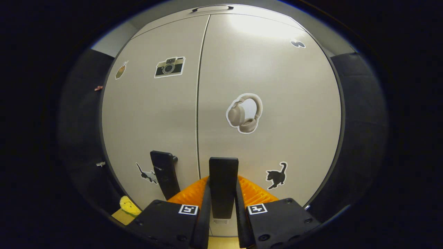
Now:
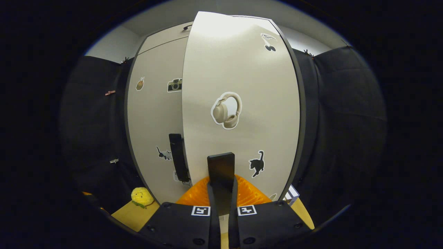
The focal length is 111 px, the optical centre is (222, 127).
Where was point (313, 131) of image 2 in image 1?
hidden
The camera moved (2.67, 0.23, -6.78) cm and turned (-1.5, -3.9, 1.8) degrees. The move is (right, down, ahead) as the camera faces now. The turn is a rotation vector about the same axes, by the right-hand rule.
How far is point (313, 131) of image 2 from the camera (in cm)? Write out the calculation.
In image 1: hidden, so can't triangulate
Depth ≈ 45.2 cm
